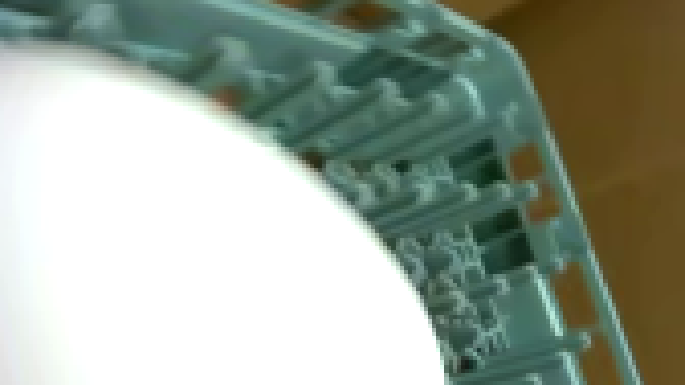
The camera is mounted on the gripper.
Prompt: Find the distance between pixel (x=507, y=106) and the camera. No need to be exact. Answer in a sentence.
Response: Pixel (x=507, y=106) sits about 49cm away.

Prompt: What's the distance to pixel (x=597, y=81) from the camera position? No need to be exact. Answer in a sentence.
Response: It's about 57cm away.

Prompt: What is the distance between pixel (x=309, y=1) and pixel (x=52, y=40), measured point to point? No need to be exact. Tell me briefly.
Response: About 12cm, straight-line.

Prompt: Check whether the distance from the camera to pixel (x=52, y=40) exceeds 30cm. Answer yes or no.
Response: no

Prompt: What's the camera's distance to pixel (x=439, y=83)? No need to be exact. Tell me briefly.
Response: 47cm, roughly.

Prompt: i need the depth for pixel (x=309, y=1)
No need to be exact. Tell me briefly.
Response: 32cm or so.

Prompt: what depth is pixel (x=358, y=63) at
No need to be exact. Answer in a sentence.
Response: It's about 39cm away.

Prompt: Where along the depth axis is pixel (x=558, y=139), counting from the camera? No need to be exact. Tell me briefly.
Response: Depth: 59cm.

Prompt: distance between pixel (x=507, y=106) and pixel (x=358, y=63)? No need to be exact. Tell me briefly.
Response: Close to 15cm.

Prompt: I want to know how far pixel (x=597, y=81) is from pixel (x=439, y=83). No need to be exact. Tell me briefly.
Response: Estimated: 19cm.

